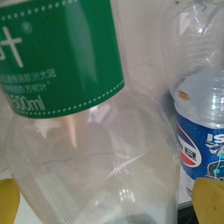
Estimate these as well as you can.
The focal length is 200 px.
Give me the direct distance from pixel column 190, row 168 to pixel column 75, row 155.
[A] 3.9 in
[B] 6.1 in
[A] 3.9 in
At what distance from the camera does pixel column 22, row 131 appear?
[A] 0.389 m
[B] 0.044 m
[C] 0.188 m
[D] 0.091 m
[D] 0.091 m
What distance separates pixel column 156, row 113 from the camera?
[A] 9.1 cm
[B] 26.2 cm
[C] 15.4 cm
[C] 15.4 cm
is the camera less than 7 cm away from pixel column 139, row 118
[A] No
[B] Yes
[A] No
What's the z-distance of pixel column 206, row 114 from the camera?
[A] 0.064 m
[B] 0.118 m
[B] 0.118 m
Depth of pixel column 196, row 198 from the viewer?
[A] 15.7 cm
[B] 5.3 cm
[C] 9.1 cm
[C] 9.1 cm
